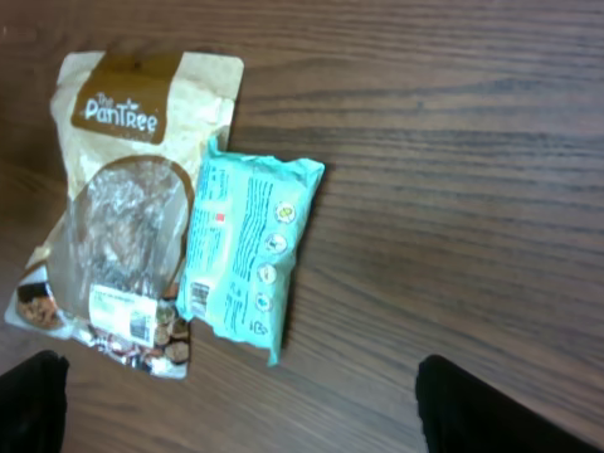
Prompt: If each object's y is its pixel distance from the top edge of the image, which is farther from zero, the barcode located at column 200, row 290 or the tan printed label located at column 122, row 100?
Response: the barcode

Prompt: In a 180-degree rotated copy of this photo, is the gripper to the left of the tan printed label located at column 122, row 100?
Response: yes

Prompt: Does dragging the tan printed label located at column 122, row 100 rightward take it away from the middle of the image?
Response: no

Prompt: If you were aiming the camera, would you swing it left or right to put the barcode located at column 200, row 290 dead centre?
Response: left

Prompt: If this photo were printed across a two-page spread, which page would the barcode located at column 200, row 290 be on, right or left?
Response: left

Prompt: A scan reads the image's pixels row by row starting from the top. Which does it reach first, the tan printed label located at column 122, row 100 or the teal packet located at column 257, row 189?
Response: the tan printed label

